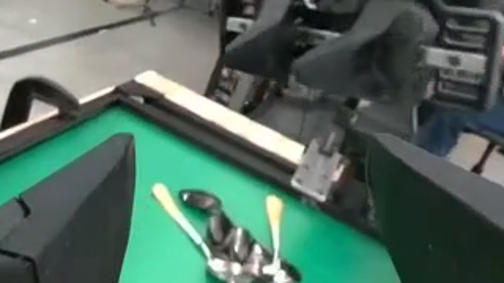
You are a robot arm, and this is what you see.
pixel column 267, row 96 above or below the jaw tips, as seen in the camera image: above
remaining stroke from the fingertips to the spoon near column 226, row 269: 297 millimetres
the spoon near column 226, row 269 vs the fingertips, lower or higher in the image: lower
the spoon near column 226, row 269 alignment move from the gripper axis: right by 9 millimetres, down by 294 millimetres
